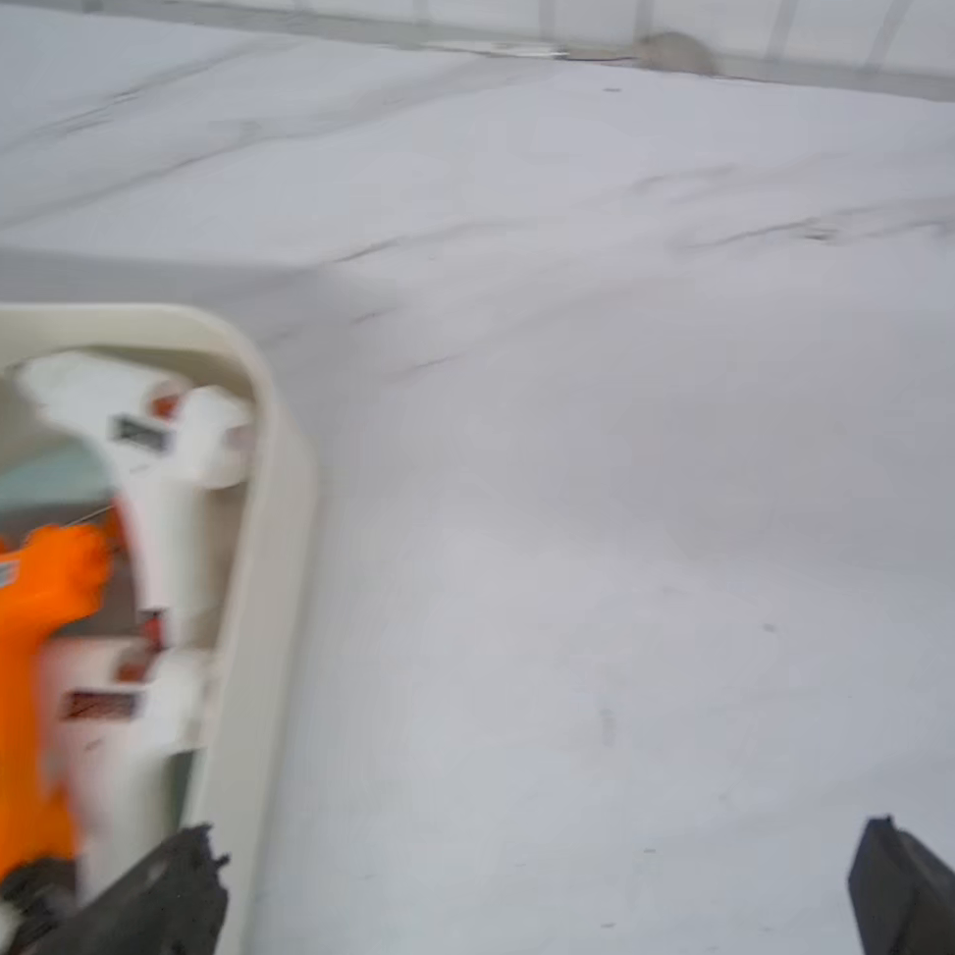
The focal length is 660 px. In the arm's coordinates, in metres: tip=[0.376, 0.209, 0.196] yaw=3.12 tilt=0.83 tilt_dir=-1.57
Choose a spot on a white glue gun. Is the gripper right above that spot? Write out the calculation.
White glue gun: pixel (167, 430)
Where the gripper would land: (559, 797)
Gap right in the picture ≈ -0.143 m
Gap up in the picture ≈ 0.117 m
Picture right, in the arm's axes = (cos(yaw), sin(yaw)) = (cos(3.12), sin(3.12)) = (-1.000, 0.022)
Picture up, in the arm's axes = (-sin(yaw), cos(yaw)) = (-0.022, -1.000)
Move = gap right · picture right + gap up · picture up = -0.143 · (-1.000, 0.022) + 0.117 · (-0.022, -1.000) = (0.140, -0.120) m
Goal = tip + move = (0.376, 0.209) + (0.140, -0.120) = (0.516, 0.089) m
Length of the move = √(0.140² + (-0.120)²) = 0.184 m
Lined up (within 0.02 m)? 0.184 ≥ 0.02, so no
